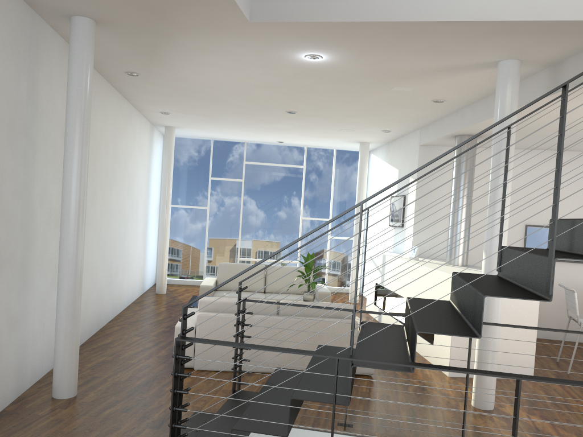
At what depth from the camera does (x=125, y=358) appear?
413 centimetres

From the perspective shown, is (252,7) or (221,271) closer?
(252,7)

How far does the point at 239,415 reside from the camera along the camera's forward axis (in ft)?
8.90

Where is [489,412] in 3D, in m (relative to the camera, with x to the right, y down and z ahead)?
(1.35, 1.24, 3.44)

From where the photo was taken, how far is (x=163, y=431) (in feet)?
9.32

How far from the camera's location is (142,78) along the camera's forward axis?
4.55m

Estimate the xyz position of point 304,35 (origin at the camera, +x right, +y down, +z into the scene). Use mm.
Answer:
(85, -1247, 3208)

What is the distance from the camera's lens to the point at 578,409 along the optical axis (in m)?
3.62

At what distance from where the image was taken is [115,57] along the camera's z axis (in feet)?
13.0

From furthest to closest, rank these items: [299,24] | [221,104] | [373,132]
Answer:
1. [373,132]
2. [221,104]
3. [299,24]

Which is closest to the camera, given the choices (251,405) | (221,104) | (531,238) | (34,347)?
(251,405)

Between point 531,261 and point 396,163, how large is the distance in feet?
16.1

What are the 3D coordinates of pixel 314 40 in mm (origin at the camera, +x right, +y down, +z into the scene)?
(150, -1246, 3280)

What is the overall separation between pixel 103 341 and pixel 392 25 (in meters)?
3.60

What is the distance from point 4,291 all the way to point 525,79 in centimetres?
385

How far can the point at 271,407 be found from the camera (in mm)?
2426

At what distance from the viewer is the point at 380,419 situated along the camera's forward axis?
320 cm

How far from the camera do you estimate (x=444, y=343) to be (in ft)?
14.2

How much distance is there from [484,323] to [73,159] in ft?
8.76

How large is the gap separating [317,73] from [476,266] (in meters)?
2.69

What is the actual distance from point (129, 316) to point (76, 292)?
2569 mm

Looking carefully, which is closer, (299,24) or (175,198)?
(299,24)
